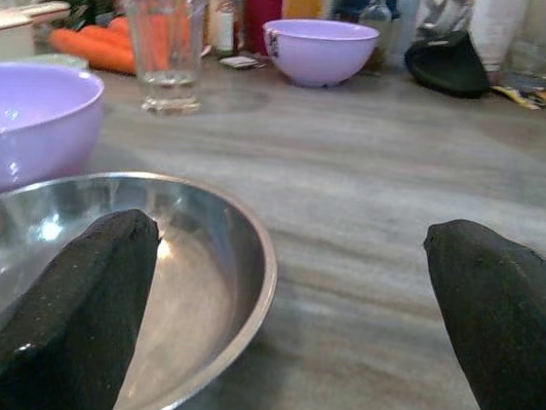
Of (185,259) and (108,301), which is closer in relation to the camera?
(108,301)

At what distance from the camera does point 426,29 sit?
1.762ft

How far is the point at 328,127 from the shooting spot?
0.377 meters

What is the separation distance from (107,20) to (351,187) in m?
0.547

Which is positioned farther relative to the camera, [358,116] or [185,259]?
[358,116]

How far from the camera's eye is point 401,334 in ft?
0.555

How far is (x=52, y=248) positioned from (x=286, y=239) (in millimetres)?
116

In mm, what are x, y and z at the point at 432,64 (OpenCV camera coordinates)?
(194, -171, 509)

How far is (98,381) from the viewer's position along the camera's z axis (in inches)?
2.59

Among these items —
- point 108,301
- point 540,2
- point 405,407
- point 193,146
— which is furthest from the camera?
point 540,2

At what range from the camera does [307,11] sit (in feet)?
1.863

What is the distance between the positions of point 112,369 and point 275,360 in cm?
9.4

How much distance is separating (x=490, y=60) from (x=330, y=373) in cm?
48.3

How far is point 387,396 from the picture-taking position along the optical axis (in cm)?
14.4

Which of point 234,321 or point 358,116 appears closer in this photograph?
point 234,321

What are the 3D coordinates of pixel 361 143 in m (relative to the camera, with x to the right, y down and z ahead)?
(0.073, -0.052, 0.348)

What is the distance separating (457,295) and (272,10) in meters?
0.577

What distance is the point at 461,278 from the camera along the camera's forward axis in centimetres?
8.4

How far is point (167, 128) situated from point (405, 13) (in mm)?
384

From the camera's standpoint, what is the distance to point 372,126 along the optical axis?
0.383 m

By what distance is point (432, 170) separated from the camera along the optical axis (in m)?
0.307

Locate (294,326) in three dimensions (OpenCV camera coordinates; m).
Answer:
(0.008, 0.050, 0.170)

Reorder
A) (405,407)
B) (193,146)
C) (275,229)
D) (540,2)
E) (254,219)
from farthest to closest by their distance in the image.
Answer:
(540,2)
(193,146)
(275,229)
(254,219)
(405,407)
